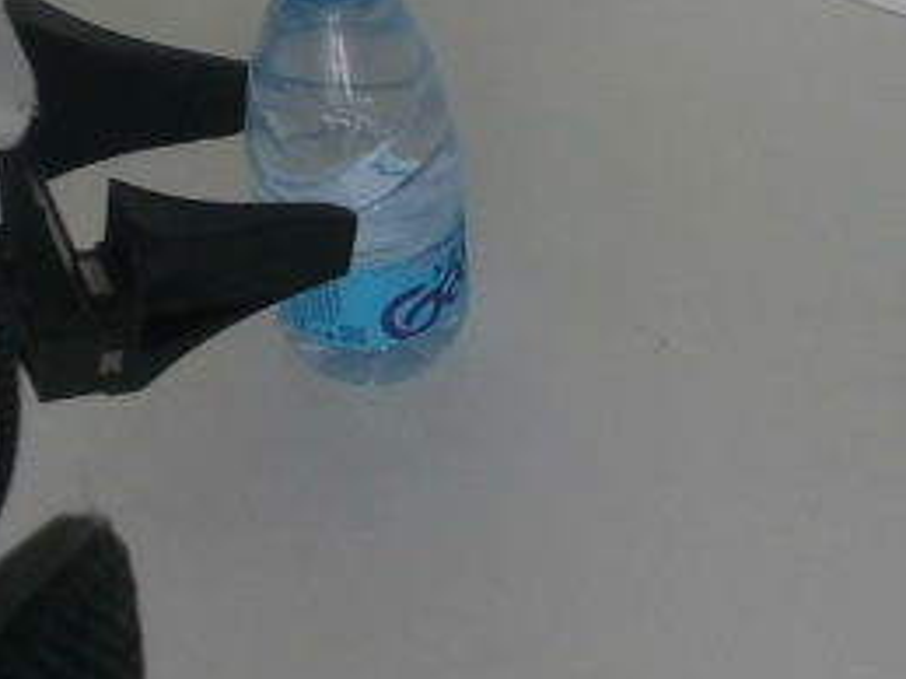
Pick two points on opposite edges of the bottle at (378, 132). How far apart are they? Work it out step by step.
True size ≈ 6.2 cm
Edges: (250, 153), (454, 121)
Size in pixels = √((454 − 250)² + (153 − 121)²) = 206 px
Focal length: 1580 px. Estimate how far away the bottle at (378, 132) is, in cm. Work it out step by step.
Distance from the camera = focal length × true size / size in pixels = 1580 × 6.2 / 206 = 47.6 cm
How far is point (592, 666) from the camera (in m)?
0.46
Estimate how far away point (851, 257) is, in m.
0.57
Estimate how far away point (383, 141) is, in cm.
46.0
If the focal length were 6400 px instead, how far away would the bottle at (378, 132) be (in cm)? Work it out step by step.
Distance from the camera = focal length × true size / size in pixels = 6400 × 6.2 / 206 = 192.6 cm
